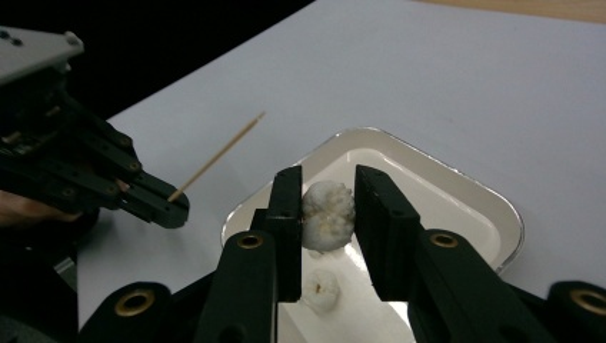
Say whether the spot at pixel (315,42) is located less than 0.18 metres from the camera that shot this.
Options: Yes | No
No
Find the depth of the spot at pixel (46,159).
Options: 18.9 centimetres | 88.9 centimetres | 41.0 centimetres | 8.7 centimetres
18.9 centimetres
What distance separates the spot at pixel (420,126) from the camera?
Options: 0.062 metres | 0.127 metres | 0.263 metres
0.263 metres
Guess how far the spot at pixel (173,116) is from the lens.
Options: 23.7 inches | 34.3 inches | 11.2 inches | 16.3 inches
16.3 inches
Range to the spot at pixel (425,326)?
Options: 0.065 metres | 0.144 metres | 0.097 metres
0.065 metres
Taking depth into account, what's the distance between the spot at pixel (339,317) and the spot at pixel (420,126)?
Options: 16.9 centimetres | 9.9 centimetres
16.9 centimetres
